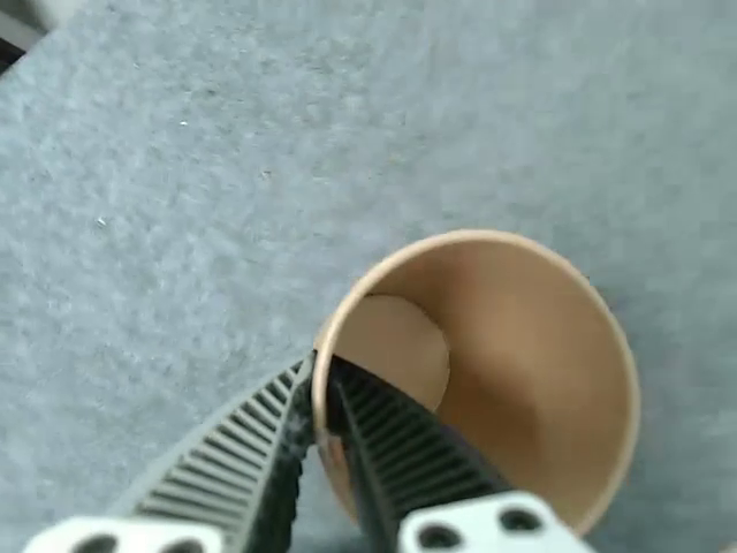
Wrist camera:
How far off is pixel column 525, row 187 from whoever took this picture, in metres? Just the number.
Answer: 0.235
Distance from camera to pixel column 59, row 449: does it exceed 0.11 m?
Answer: Yes
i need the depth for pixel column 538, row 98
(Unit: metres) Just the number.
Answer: 0.247
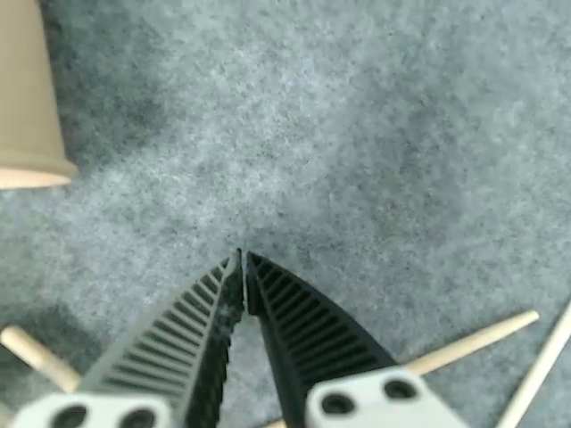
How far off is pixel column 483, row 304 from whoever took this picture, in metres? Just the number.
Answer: 0.155
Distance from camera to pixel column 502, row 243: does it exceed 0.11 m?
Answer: Yes
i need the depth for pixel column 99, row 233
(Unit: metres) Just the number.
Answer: 0.123
